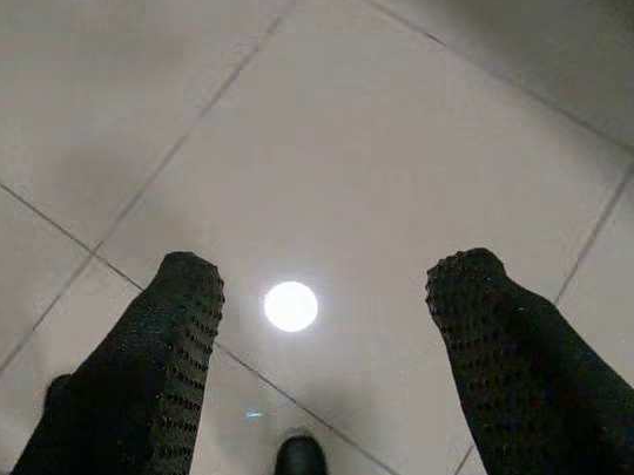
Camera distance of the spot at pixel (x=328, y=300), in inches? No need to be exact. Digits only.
25
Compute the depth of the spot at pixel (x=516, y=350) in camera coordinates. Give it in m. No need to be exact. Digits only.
0.07
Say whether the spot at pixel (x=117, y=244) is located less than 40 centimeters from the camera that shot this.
no
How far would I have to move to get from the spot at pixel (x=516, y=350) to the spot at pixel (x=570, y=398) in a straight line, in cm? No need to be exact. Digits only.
1
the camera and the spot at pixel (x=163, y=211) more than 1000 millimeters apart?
no
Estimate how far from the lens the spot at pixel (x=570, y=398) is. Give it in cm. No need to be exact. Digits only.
6
